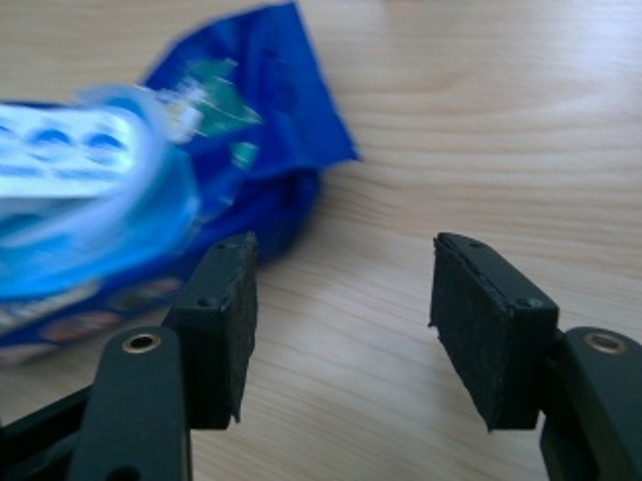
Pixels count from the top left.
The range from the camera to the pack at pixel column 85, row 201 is fourteen centimetres.
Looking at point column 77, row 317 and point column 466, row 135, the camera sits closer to point column 77, row 317.
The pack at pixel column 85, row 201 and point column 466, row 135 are fourteen centimetres apart.
